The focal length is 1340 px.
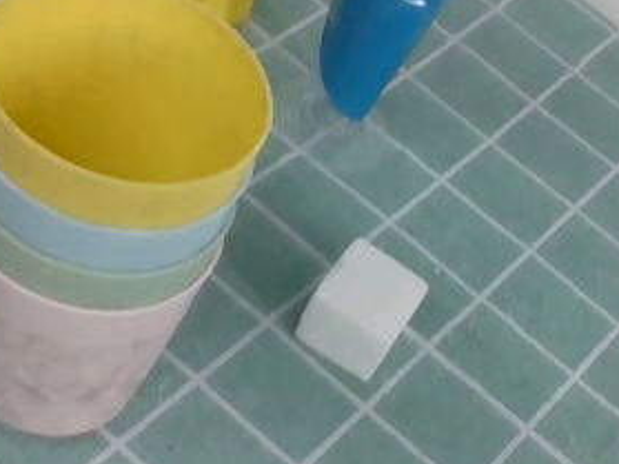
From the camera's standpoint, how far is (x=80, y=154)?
0.405 meters

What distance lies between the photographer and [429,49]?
2.099 ft

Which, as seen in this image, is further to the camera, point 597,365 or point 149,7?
point 597,365

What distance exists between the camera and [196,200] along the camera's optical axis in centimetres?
35.2

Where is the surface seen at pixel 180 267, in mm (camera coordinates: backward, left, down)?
(-379, 36, 10)

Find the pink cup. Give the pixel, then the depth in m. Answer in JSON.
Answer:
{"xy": [58, 367], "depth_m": 0.407}

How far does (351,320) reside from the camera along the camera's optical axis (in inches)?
19.19

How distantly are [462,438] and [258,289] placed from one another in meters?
0.097

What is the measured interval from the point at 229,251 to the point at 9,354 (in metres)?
0.135

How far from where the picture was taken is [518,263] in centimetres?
57.4

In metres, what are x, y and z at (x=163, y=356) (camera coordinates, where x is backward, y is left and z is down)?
(-0.486, 0.053, 0.045)

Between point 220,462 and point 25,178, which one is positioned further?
point 220,462

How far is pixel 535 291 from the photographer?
0.566 meters

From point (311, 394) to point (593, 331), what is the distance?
0.452ft

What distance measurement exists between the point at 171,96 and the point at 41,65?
4.2 cm

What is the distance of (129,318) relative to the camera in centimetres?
38.9

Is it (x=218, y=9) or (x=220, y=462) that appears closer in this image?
(x=220, y=462)

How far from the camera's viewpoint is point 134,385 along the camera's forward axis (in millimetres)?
448
